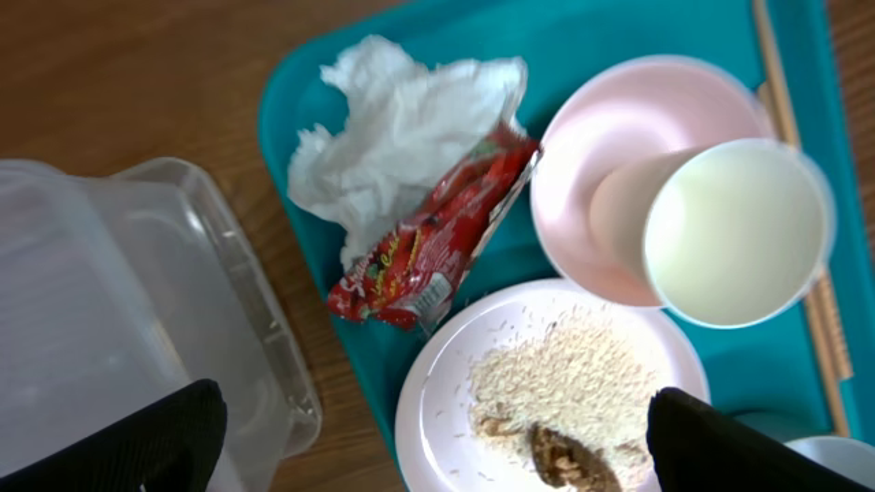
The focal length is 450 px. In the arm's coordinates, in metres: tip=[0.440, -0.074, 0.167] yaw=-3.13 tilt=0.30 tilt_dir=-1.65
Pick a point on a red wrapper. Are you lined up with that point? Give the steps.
Red wrapper: pixel (397, 287)
Going straight down, the gripper lands at: (430, 268)
Offset right in the picture ≈ -0.018 m
Offset up in the picture ≈ -0.010 m
Picture right, in the arm's axes = (cos(yaw), sin(yaw)) = (cos(-3.13), sin(-3.13)) = (-1.000, -0.012)
Picture up, in the arm's axes = (-sin(yaw), cos(yaw)) = (0.012, -1.000)
Move = offset right × picture right + offset up × picture up = -0.018 × (-1.000, -0.012) + (-0.010) × (0.012, -1.000) = (0.018, 0.010) m
Goal = tip + move = (0.440, -0.074) + (0.018, 0.010) = (0.458, -0.064) m
Distance to move = √(0.018² + 0.010²) = 0.021 m
Lined up (within 0.02 m)? 0.021 ≥ 0.02, so no
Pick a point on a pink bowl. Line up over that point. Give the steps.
Pink bowl: pixel (663, 104)
Going straight down, the gripper lands at: (430, 268)
Offset right in the picture ≈ 0.119 m
Offset up in the picture ≈ 0.087 m
Picture right, in the arm's axes = (cos(yaw), sin(yaw)) = (cos(-3.13), sin(-3.13)) = (-1.000, -0.012)
Picture up, in the arm's axes = (-sin(yaw), cos(yaw)) = (0.012, -1.000)
Move = offset right × picture right + offset up × picture up = 0.119 × (-1.000, -0.012) + 0.087 × (0.012, -1.000) = (-0.118, -0.088) m
Goal = tip + move = (0.440, -0.074) + (-0.118, -0.088) = (0.322, -0.162) m
Distance to move = √((-0.118)² + (-0.088)²) = 0.147 m
Lined up before moving (within 0.02 m)? 0.147 ≥ 0.02, so no
